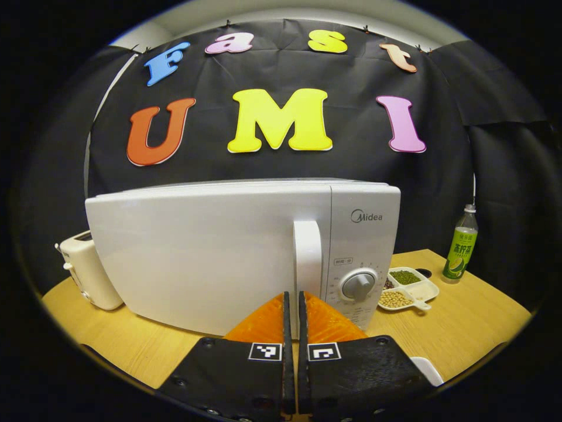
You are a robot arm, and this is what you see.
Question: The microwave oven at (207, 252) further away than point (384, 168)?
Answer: No.

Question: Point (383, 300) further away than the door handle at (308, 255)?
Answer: Yes.

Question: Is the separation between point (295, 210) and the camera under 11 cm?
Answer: No.

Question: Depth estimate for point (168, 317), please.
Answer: 0.192 m.

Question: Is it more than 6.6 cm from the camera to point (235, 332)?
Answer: Yes.

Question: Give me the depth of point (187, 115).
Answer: 0.531 m.

